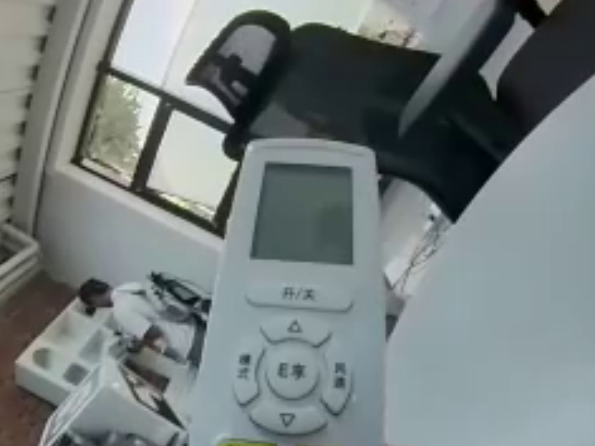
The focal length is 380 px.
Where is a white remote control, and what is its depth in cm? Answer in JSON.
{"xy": [283, 444], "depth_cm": 9.4}
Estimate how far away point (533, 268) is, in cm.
22.1
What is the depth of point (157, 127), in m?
3.270
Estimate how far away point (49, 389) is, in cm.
260.0
